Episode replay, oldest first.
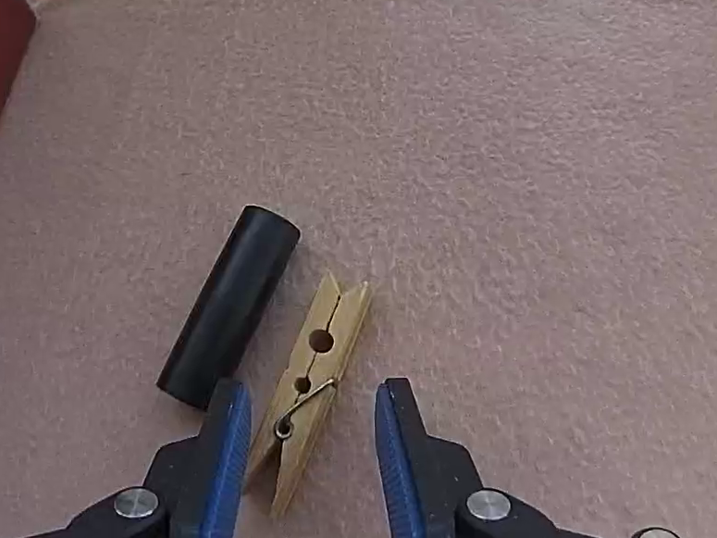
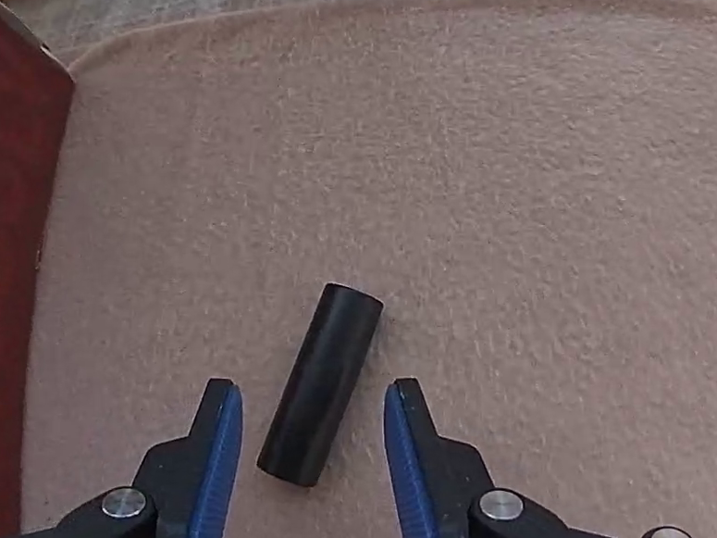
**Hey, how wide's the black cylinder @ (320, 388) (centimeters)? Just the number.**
1.7

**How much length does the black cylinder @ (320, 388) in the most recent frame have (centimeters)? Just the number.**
5.2

